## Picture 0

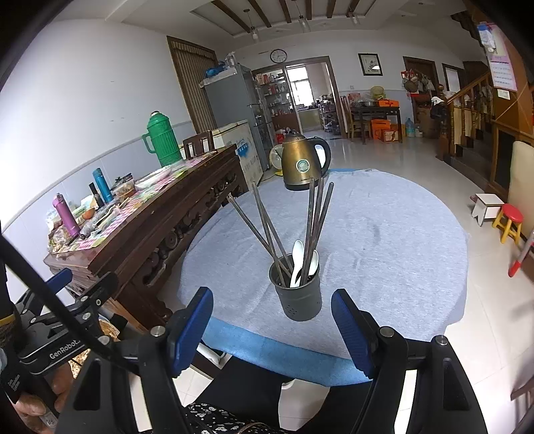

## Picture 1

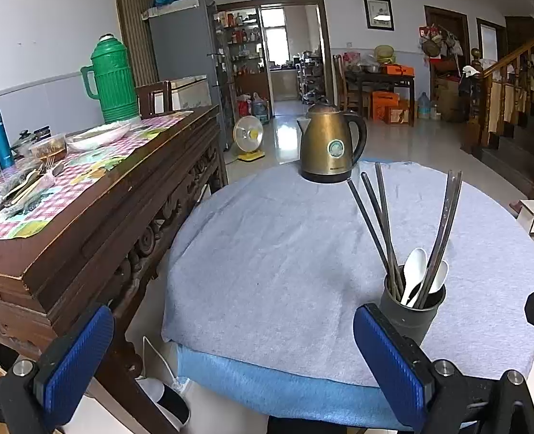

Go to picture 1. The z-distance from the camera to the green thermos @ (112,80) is 76.0 cm.
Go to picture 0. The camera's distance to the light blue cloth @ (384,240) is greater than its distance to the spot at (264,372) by 8.7 cm.
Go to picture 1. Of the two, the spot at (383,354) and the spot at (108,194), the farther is the spot at (108,194).
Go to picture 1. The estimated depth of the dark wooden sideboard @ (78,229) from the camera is 31.7 cm.
